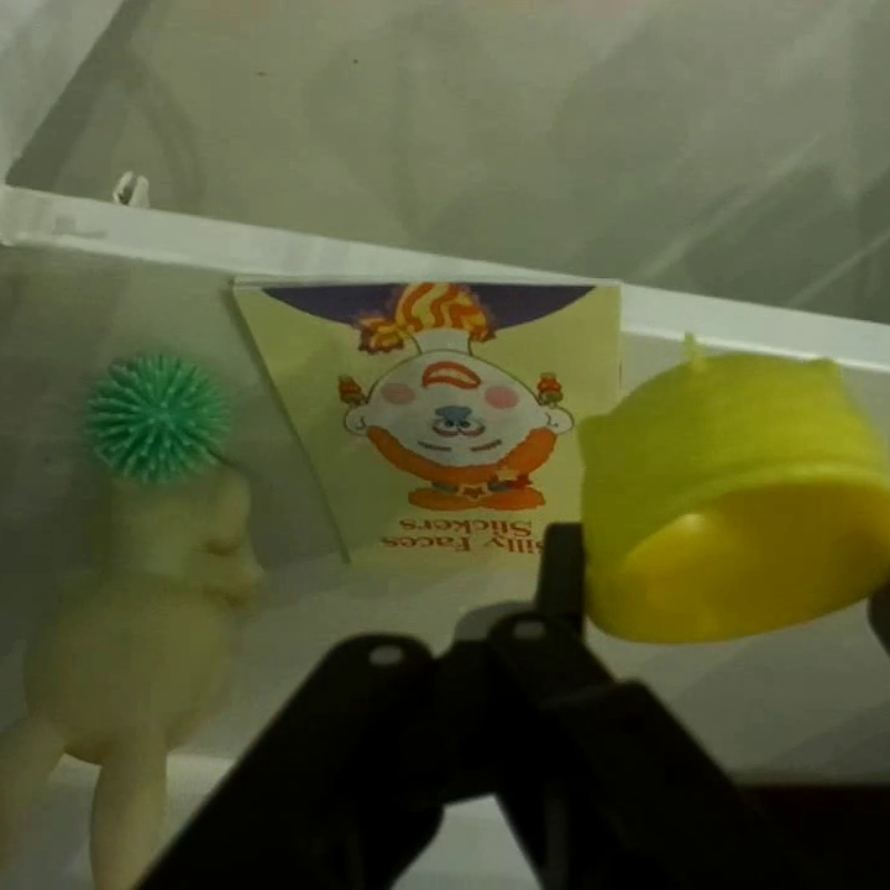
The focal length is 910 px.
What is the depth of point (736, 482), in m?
0.130
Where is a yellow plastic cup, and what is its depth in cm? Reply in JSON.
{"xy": [749, 504], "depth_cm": 13.6}
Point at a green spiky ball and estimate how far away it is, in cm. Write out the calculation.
Pixel: (156, 403)
Edges: (157, 355), (157, 483)
Size in pixels = 483 − 355 = 128 px
Real size ≈ 3.6 cm
Distance = focal length × real size / size in pixels = 910 × 3.6 / 128 = 25.6 cm
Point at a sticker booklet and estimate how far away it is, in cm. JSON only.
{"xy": [436, 375], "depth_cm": 26.4}
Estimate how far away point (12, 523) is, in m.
0.333
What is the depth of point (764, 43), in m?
0.490
